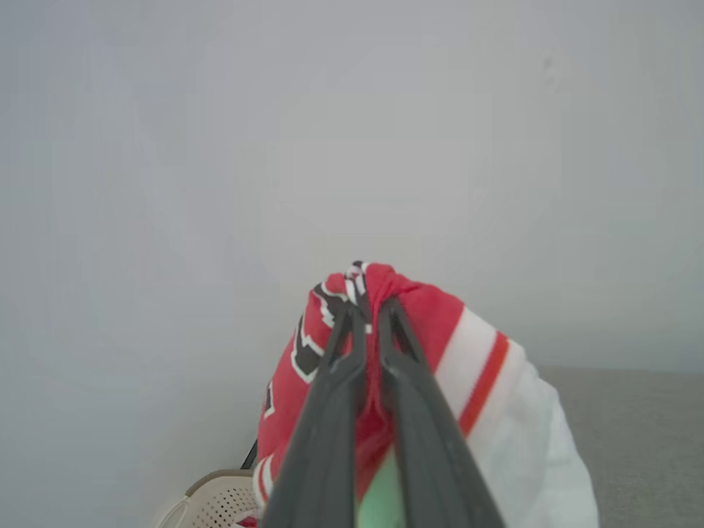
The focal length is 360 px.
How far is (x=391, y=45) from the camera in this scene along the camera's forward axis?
1.314 ft

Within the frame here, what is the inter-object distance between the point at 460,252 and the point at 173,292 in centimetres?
47.7

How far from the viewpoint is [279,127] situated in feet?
1.631

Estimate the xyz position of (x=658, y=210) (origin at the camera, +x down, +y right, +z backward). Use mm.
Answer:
(-64, 369, -404)

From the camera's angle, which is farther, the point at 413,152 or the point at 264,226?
the point at 264,226

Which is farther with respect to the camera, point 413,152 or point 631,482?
point 413,152

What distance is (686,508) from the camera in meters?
0.281

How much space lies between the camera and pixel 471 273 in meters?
0.531

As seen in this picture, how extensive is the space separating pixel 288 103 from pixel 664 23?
16.55 inches

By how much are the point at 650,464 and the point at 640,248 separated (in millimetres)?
256

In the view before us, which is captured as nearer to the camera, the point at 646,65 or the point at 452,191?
the point at 646,65

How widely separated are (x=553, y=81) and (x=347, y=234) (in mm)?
331

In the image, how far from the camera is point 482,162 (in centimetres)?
43.9

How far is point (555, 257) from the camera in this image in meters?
0.477

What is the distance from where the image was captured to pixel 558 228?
17.94 inches

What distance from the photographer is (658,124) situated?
14.04 inches

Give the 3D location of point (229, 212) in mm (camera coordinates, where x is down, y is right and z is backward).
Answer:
(-86, -202, -606)

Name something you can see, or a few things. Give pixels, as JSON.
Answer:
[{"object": "bunched red-and-white jersey garment", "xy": [448, 323]}]
